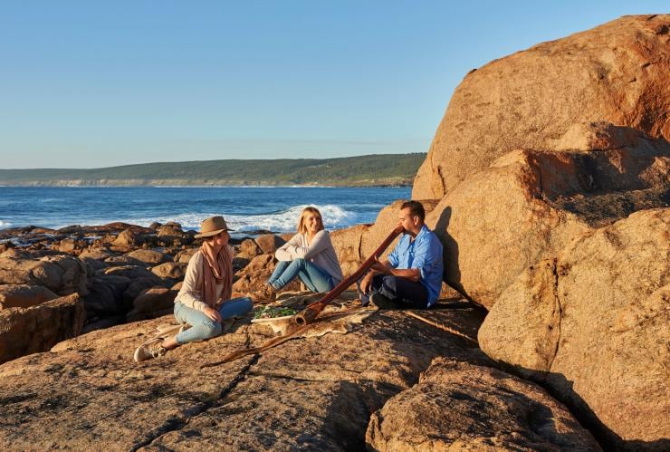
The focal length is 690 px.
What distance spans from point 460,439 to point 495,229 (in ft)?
11.1

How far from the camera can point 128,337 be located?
7.63 meters

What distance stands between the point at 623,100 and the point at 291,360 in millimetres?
6375

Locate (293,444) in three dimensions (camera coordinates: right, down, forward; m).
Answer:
(-0.27, 1.41, 4.46)

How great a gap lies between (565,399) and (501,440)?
4.61ft

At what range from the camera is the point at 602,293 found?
5.42 meters

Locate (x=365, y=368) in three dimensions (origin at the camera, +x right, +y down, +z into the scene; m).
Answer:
(0.25, 1.19, 5.77)

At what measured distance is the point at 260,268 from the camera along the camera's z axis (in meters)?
10.9

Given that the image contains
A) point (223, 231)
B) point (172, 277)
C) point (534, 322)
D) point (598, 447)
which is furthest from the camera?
point (172, 277)

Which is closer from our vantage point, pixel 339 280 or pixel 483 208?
pixel 483 208

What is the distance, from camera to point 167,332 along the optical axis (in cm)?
718

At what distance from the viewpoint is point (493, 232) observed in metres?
7.22

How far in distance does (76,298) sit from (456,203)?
5869 millimetres

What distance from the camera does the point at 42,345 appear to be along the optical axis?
30.6ft

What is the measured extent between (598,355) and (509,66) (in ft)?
19.8

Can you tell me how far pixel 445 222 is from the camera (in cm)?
788

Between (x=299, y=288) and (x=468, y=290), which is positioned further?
(x=299, y=288)

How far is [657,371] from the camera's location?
471 cm

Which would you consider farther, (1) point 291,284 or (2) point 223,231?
(1) point 291,284

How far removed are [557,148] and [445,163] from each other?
2.02 m

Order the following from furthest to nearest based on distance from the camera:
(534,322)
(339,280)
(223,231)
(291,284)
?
(291,284)
(339,280)
(223,231)
(534,322)

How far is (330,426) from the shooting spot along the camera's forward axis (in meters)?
4.80

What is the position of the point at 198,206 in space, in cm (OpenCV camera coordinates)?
(-1347, -188, 6806)
